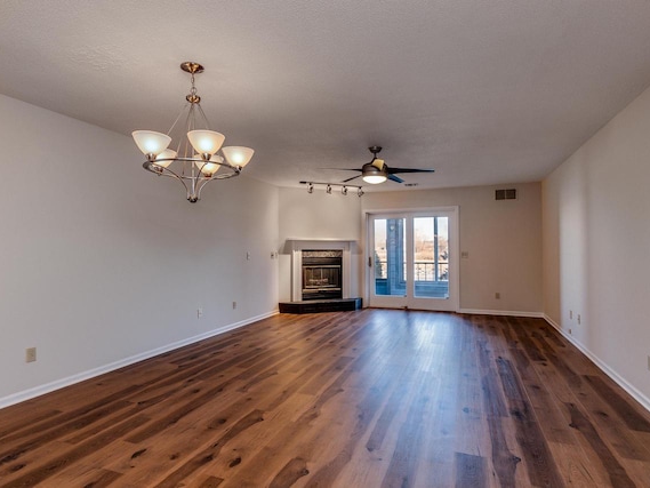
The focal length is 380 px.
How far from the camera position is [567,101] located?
324 centimetres

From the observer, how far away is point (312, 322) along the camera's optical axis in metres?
6.45

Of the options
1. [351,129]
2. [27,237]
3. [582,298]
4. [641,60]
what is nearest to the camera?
[641,60]

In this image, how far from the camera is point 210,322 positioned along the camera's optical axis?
17.8ft

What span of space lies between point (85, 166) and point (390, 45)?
121 inches

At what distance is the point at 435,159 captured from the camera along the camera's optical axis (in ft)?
17.1

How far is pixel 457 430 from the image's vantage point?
2.63m

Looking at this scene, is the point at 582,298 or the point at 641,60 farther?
the point at 582,298

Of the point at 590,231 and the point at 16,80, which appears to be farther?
the point at 590,231

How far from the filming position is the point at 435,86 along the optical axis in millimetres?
2922

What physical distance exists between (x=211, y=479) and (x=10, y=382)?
2.20 m

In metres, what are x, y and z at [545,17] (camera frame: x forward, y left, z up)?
(2.06, -1.17, 1.20)

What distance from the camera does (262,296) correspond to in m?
6.80

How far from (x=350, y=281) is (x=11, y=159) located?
6.02 m

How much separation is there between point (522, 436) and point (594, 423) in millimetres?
634

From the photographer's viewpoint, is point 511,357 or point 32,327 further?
point 511,357

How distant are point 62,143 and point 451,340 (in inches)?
199

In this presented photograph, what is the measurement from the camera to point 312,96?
3.08 metres

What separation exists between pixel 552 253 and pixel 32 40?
6.82m

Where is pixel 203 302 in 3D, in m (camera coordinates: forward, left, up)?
(5.28, 1.70, -0.81)

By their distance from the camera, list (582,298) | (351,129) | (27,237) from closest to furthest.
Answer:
(27,237) → (351,129) → (582,298)

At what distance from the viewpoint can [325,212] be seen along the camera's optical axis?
787 centimetres

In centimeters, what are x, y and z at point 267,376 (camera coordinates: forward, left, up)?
(372, 56, -130)
